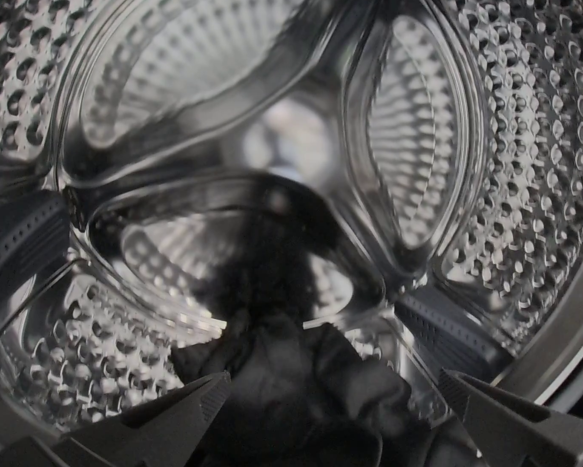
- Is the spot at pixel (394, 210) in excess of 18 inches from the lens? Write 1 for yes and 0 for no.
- 0
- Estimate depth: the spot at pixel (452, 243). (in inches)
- 9.9 inches
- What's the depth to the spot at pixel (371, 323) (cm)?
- 28.3 centimeters
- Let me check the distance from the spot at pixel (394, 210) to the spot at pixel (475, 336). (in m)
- 0.164 meters
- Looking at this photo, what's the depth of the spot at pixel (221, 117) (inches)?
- 6.9 inches
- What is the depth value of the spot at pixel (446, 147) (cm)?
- 25.6 centimeters
